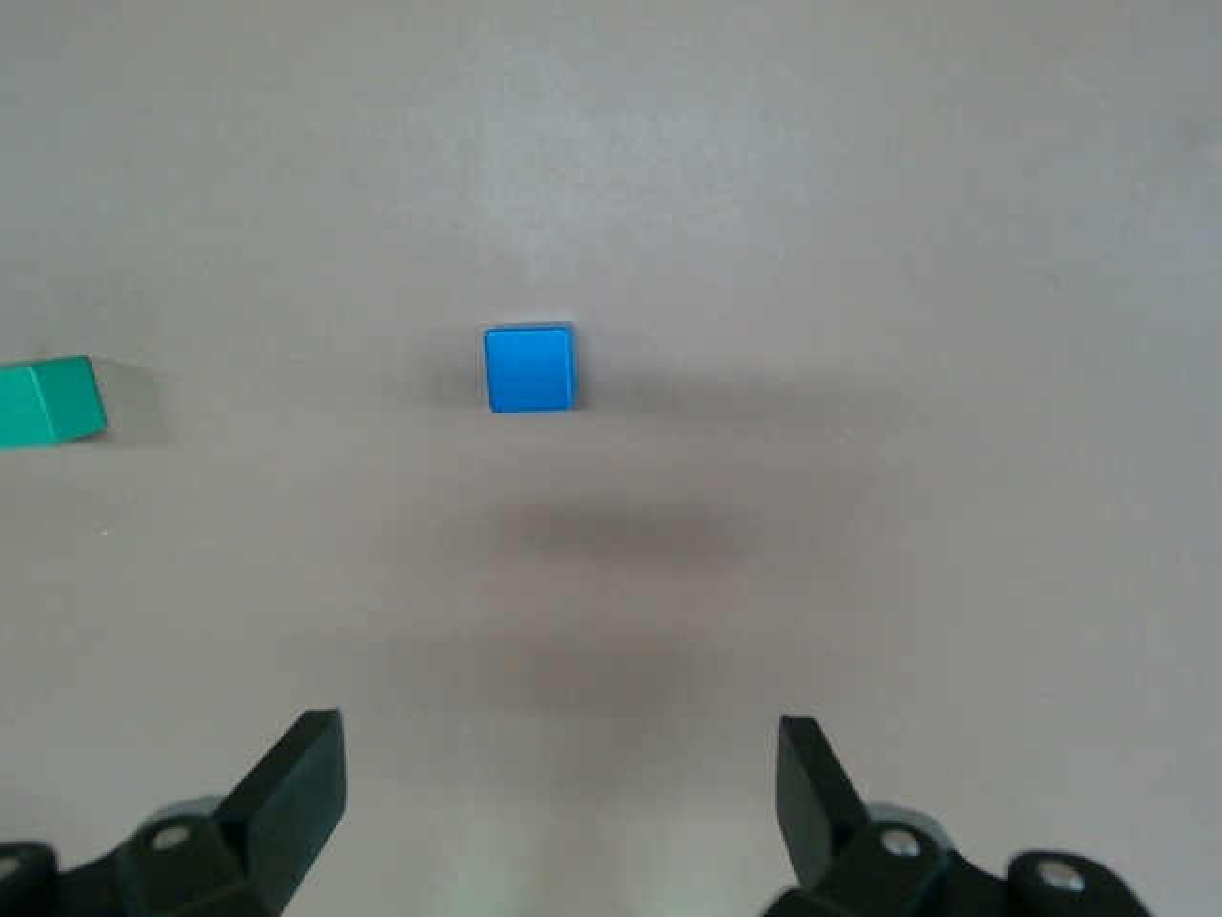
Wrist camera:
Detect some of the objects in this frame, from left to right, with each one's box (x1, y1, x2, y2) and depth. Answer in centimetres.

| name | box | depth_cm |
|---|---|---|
| green cube | [0, 355, 107, 449] | 45.6 |
| blue cube | [485, 323, 577, 413] | 44.5 |

